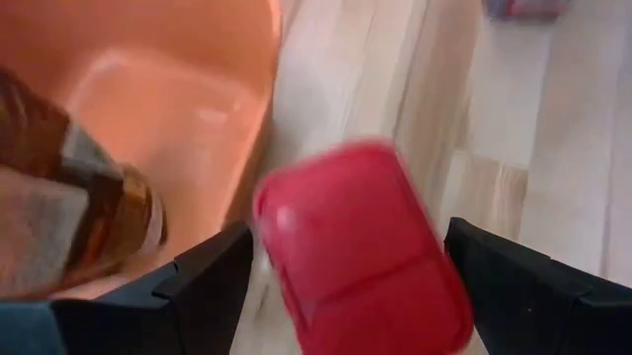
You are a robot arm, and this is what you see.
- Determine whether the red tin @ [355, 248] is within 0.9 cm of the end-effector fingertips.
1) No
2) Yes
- 1
